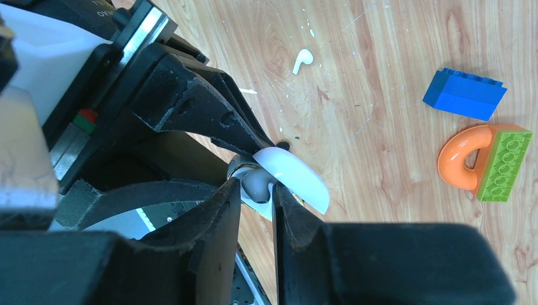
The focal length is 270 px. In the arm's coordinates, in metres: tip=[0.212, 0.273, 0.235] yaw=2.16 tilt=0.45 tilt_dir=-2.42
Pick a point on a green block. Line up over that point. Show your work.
Green block: pixel (512, 140)
Where the gripper would land: (274, 93)
Offset right in the picture ~ 0.278 m
Offset up in the picture ~ -0.044 m
Picture right, in the arm's axes = (cos(yaw), sin(yaw)) = (cos(2.16), sin(2.16)) = (-0.556, 0.831)
Picture up, in the arm's axes = (-sin(yaw), cos(yaw)) = (-0.831, -0.556)
Move = offset right * picture right + offset up * picture up = 0.278 * (-0.556, 0.831) + (-0.044) * (-0.831, -0.556) = (-0.118, 0.255) m
Target = tip + move = (0.212, 0.273) + (-0.118, 0.255) = (0.094, 0.528) m
Distance to move = sqrt((-0.118)**2 + 0.255**2) = 0.281 m
Already lined up (within 0.02 m)? 0.281 >= 0.02, so no
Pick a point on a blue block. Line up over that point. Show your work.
Blue block: pixel (465, 94)
Where the gripper would land: (274, 93)
Offset right in the picture ~ 0.212 m
Offset up in the picture ~ 0.008 m
Picture right, in the arm's axes = (cos(yaw), sin(yaw)) = (cos(2.16), sin(2.16)) = (-0.556, 0.831)
Picture up, in the arm's axes = (-sin(yaw), cos(yaw)) = (-0.831, -0.556)
Move = offset right * picture right + offset up * picture up = 0.212 * (-0.556, 0.831) + 0.008 * (-0.831, -0.556) = (-0.125, 0.172) m
Target = tip + move = (0.212, 0.273) + (-0.125, 0.172) = (0.087, 0.445) m
Distance to move = sqrt((-0.125)**2 + 0.172**2) = 0.213 m
Already lined up (within 0.02 m)? 0.213 >= 0.02, so no
